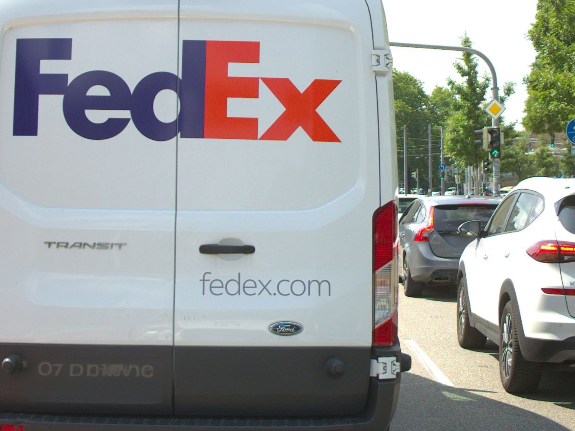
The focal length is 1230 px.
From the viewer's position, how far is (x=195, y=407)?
518 cm

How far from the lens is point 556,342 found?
28.3 feet

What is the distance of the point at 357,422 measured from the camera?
17.3 ft

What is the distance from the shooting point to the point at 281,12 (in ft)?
17.5

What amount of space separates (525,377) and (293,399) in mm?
4315

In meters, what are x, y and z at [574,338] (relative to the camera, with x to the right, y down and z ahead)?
(1.99, 0.85, 8.58)

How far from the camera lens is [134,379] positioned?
5316 mm

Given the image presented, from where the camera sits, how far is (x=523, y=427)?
318 inches

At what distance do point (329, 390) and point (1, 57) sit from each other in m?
2.01

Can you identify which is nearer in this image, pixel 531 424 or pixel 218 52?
pixel 218 52

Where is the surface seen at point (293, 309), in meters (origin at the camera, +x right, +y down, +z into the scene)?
(0.02, 0.40, 5.24)

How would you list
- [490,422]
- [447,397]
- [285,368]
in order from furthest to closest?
[447,397] → [490,422] → [285,368]

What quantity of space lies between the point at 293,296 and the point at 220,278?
0.32 meters

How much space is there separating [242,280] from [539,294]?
4124 mm

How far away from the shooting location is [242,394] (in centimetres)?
522

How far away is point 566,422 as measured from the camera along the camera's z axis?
328 inches

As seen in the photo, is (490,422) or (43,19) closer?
(43,19)

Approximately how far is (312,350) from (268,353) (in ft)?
0.62

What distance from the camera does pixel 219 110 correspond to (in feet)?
17.4

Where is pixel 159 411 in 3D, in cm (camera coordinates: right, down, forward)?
(-54, 82, 516)

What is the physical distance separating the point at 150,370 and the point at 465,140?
120 feet

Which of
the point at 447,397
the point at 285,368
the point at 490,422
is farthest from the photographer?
the point at 447,397
